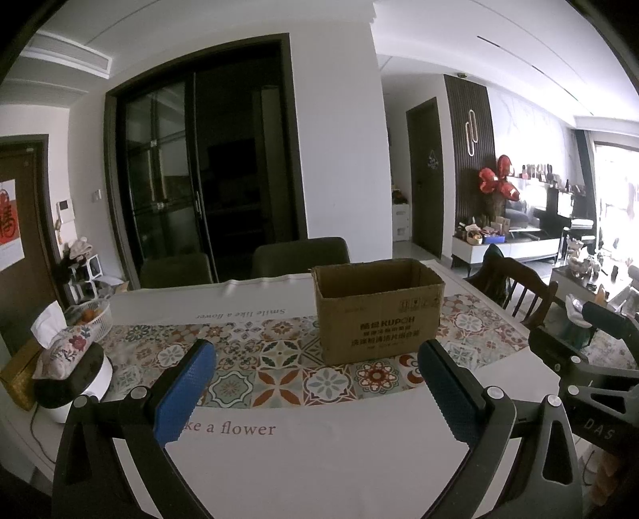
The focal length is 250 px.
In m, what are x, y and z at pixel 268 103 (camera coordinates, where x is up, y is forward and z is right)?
(1.204, 1.436, -0.341)

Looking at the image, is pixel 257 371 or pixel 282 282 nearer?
pixel 257 371

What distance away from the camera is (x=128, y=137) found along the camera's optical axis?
1.313 meters

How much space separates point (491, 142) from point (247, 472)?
338.1cm

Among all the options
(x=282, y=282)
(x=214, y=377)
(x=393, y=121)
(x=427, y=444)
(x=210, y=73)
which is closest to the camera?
(x=427, y=444)

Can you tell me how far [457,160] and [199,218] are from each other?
262.7 centimetres

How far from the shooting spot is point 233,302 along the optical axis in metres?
0.742

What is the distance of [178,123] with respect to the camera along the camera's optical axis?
1.354m

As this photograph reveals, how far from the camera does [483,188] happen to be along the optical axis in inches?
87.33

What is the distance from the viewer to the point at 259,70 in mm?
1313

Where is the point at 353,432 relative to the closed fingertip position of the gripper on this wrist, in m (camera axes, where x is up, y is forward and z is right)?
(-0.204, 0.174, 0.055)

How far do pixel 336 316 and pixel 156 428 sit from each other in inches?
14.20

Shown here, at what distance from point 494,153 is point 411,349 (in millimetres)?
3026

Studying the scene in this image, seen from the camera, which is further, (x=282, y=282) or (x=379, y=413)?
(x=282, y=282)

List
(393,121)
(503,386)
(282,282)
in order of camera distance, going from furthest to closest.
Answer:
(393,121) → (282,282) → (503,386)

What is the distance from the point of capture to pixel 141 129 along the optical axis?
131.8 cm

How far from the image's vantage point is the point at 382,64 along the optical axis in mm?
1844

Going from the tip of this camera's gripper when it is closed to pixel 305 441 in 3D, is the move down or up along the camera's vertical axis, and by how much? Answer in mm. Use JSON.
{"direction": "down", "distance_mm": 214}

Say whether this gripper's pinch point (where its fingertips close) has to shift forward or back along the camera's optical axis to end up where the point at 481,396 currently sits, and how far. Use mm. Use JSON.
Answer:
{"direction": "back", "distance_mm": 66}

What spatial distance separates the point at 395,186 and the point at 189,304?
3.964m

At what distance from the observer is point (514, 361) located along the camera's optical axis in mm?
357

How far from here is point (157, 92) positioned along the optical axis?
1217 mm

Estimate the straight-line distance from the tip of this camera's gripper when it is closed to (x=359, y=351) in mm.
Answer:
338

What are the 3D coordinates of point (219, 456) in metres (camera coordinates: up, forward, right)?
(-0.273, 0.265, -0.144)

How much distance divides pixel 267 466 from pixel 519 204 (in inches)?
141.39

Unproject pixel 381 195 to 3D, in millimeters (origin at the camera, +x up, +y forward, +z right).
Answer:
(515, 1579, 442)

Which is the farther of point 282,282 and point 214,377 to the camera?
point 282,282
